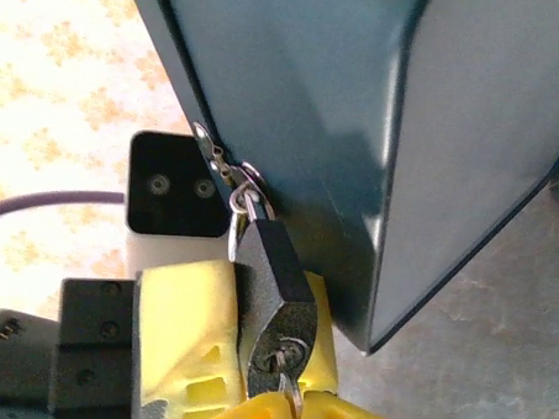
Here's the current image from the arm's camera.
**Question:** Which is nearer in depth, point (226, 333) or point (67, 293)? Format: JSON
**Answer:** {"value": "point (226, 333)"}

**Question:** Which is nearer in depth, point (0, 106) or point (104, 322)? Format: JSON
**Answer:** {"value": "point (104, 322)"}

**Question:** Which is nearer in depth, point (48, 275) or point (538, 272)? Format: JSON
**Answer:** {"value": "point (538, 272)"}

